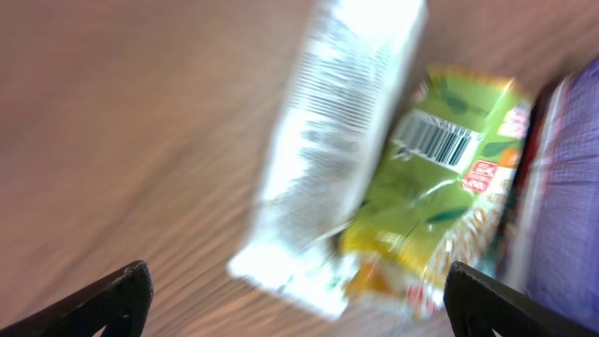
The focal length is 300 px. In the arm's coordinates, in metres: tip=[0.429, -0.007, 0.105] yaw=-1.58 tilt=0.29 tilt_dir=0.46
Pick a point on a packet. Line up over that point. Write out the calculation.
Packet: pixel (423, 226)
Where the gripper would land: (316, 202)
Error right in the image ~ 0.058 m
Error up in the image ~ -0.007 m
Image right, in the arm's axes = (cos(yaw), sin(yaw)) = (cos(-1.58), sin(-1.58)) = (-0.009, -1.000)
Image up, in the arm's axes = (-sin(yaw), cos(yaw)) = (1.000, -0.009)
Move = error right * image right + error up * image up = 0.058 * (-0.009, -1.000) + (-0.007) * (1.000, -0.009) = (-0.008, -0.058) m
Target = tip + move = (0.429, -0.007) + (-0.008, -0.058) = (0.421, -0.065) m
Length of the move = sqrt((-0.008)**2 + (-0.058)**2) = 0.059 m
Already lined up (within 0.02 m)? 0.059 >= 0.02, so no
